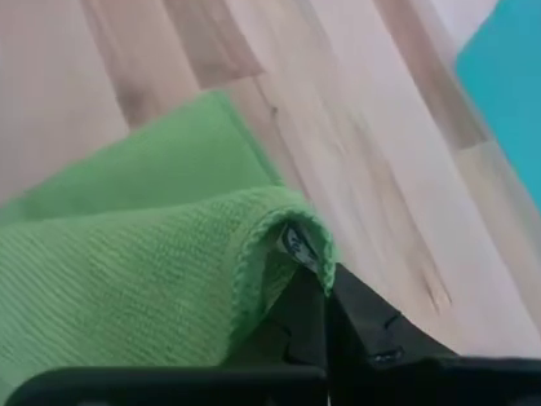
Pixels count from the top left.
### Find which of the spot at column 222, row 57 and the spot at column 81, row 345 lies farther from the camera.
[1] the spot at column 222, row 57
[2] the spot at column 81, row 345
1

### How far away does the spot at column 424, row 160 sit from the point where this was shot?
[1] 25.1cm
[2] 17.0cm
1

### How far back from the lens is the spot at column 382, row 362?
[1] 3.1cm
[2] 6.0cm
2

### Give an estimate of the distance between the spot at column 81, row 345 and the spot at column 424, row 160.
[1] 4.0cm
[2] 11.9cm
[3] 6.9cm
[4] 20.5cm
4

